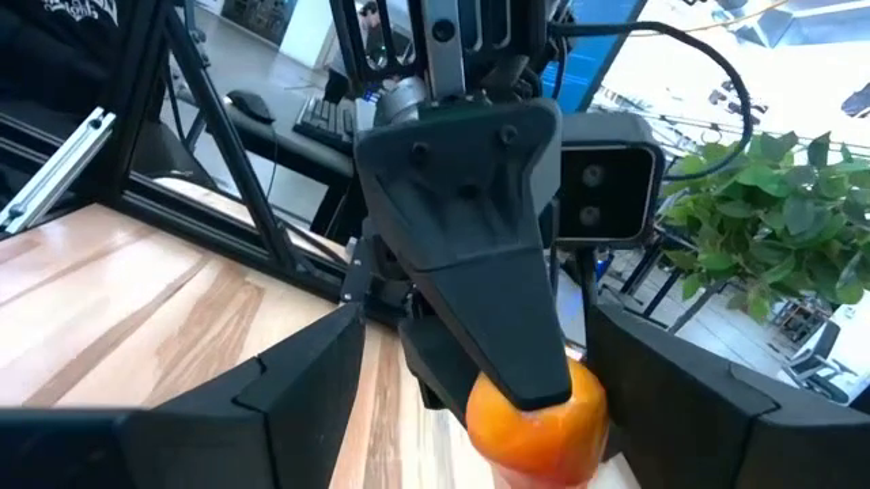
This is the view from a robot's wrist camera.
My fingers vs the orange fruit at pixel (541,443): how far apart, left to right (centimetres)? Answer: 1.0 right
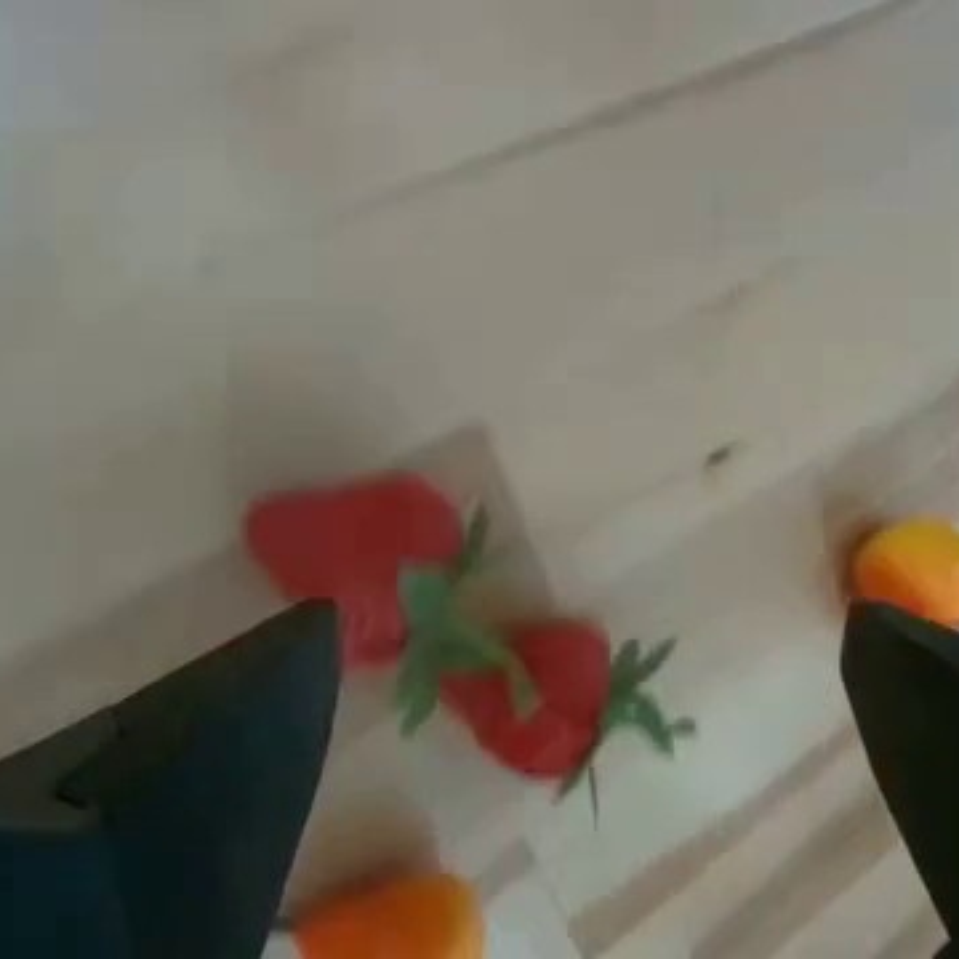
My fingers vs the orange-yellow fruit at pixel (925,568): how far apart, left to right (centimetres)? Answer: 8.3 right
